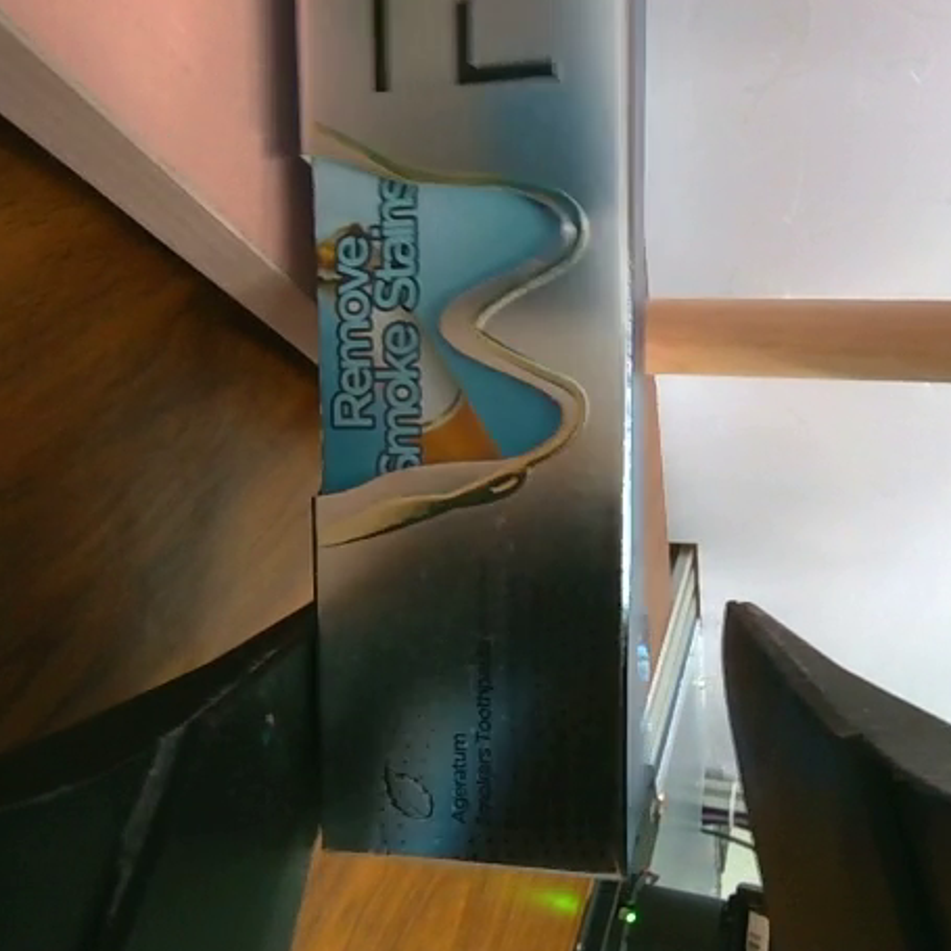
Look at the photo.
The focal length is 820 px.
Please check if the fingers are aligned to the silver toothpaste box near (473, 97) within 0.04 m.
No.
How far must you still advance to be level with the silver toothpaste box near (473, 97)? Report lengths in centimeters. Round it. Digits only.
3
